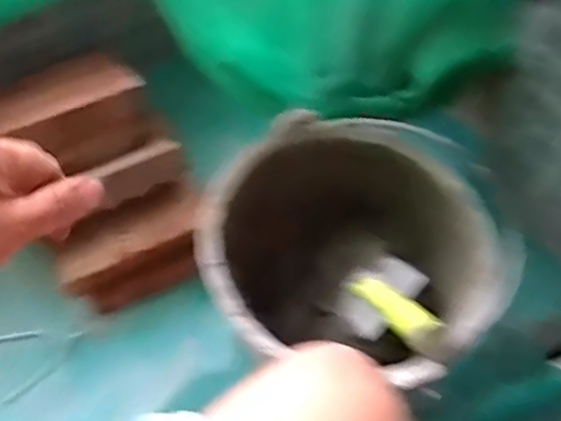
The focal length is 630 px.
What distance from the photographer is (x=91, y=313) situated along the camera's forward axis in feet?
2.82

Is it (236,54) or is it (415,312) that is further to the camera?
(236,54)

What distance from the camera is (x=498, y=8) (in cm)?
83.3

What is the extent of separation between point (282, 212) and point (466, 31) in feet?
1.14

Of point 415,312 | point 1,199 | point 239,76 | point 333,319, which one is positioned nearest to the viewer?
point 1,199

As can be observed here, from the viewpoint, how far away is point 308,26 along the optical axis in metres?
0.87

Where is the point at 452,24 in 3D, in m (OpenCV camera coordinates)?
(0.226, -0.245, 0.839)

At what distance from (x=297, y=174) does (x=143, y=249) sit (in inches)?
8.95

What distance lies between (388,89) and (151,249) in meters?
0.40

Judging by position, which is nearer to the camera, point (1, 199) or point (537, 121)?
point (1, 199)

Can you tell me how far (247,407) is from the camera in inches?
15.32

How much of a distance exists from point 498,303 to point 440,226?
12.7 cm

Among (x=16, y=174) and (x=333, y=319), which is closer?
(x=16, y=174)

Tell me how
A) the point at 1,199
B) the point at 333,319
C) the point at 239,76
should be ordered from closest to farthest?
1. the point at 1,199
2. the point at 333,319
3. the point at 239,76

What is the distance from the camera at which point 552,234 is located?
0.86 meters

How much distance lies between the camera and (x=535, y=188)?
881 mm

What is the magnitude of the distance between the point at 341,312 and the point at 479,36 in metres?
0.42

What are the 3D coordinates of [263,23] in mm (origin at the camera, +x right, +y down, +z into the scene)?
(-23, -255, 857)

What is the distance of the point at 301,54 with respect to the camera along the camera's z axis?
87.2 centimetres

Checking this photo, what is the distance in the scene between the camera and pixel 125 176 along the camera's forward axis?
0.83m

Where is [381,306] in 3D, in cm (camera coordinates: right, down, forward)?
(10.5, 10.0, 65.8)

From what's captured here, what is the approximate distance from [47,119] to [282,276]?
37.6 cm

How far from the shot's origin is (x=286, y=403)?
1.273 feet
